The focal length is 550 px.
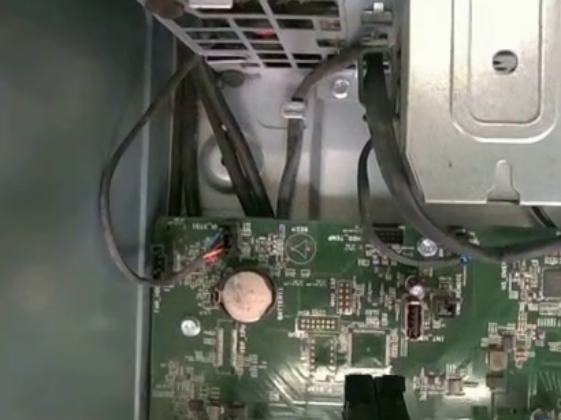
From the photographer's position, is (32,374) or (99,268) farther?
(99,268)

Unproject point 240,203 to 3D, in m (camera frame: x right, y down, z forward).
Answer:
(-0.017, -0.003, 0.239)

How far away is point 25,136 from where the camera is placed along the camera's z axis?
143 millimetres

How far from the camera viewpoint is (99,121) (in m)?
0.183

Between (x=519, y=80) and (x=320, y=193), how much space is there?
11.5 cm

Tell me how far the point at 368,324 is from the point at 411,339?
1.8 centimetres

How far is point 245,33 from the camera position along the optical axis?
0.585ft

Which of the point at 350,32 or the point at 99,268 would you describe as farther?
the point at 99,268

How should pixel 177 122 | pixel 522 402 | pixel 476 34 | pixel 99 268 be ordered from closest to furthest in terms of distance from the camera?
pixel 476 34 → pixel 99 268 → pixel 522 402 → pixel 177 122

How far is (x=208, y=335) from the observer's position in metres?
0.226

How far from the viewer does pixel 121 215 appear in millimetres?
203

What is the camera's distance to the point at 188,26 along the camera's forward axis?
0.566 ft

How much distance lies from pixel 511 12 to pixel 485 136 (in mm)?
32

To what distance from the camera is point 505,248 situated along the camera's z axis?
0.644 ft

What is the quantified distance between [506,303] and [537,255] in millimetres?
23

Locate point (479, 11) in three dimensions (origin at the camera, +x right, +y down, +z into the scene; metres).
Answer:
(0.050, -0.050, 0.129)

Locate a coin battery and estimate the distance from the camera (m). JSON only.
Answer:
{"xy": [245, 293], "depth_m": 0.217}

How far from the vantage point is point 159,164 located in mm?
231
